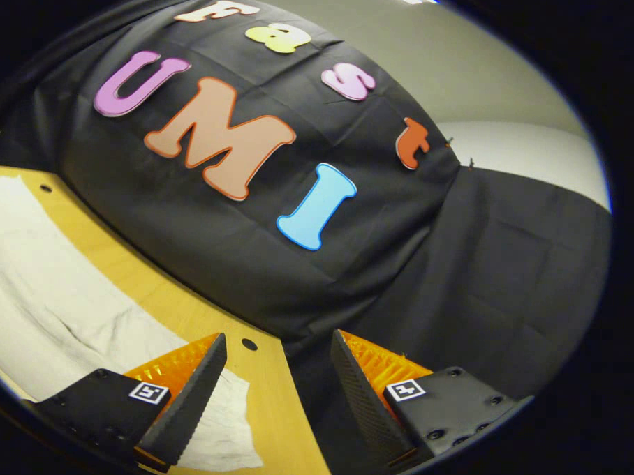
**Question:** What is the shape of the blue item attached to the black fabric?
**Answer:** It is shaped like a capital letter I.

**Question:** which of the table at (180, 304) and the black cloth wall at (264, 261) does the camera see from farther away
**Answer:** the black cloth wall

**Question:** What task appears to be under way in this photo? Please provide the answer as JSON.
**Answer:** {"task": "manipulating a white cloth on a table", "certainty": "low"}

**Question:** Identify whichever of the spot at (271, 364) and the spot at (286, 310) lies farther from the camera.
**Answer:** the spot at (286, 310)

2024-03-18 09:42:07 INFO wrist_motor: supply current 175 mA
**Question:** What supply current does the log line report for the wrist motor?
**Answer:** The log line reports a supply current of 175 mA.

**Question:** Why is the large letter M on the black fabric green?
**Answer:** The large letter M is not green; it is a brownish orange colour.

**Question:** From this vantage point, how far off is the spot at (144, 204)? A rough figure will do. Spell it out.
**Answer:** forty-eight centimetres

